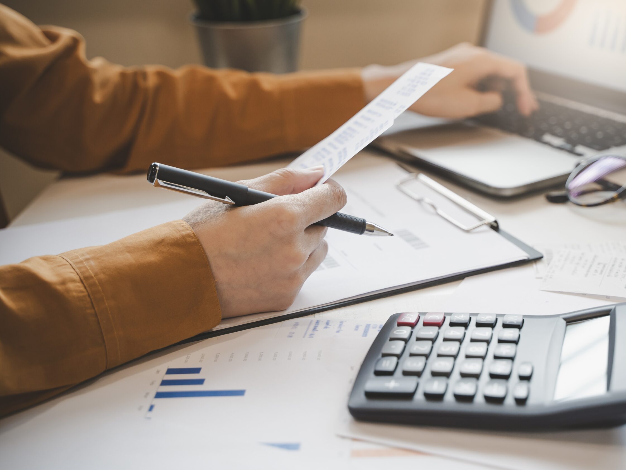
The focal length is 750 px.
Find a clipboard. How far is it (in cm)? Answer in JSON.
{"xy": [448, 221], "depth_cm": 52.6}
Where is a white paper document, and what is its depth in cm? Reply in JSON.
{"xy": [396, 253], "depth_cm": 48.6}
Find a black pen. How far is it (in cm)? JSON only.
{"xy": [243, 196], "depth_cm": 43.8}
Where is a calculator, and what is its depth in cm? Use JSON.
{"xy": [513, 368], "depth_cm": 36.8}
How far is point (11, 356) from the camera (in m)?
0.39
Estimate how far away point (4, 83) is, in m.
0.57
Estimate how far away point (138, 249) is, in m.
0.42
